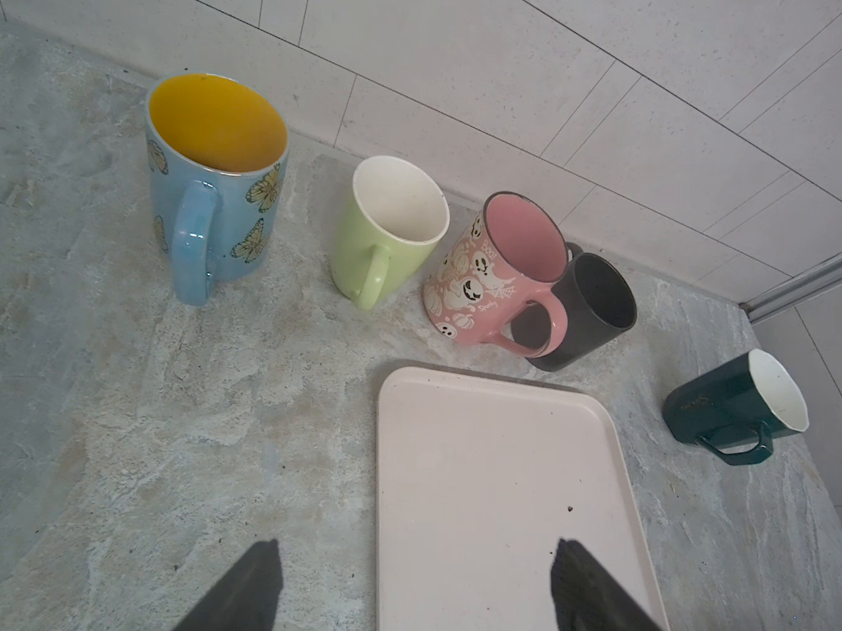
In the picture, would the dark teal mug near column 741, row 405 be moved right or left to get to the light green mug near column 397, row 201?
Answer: left
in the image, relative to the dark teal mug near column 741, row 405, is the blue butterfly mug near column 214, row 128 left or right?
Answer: left
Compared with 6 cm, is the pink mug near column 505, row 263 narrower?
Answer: No.
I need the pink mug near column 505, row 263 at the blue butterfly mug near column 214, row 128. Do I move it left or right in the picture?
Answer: left
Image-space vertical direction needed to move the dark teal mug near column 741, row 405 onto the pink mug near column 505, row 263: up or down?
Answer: up
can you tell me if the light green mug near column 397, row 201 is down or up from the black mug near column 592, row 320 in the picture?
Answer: up
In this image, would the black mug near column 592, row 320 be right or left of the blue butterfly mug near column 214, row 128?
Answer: right
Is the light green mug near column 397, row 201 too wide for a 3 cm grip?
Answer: Yes.
